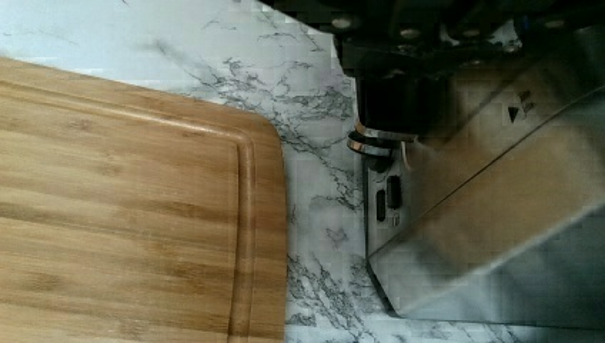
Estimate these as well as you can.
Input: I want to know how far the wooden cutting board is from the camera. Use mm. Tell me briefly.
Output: Depth: 215 mm.
